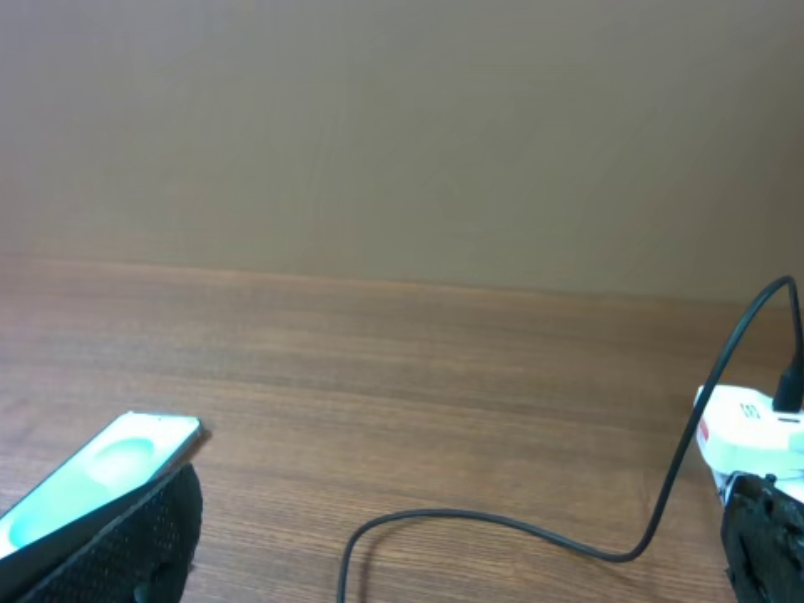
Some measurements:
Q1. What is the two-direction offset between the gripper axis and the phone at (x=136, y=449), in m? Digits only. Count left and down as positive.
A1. 0.226, 0.176

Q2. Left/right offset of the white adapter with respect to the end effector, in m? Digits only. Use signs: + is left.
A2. -0.172

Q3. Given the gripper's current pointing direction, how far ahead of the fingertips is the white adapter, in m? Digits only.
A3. 0.184

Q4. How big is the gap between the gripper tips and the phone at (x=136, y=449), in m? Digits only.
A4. 0.362

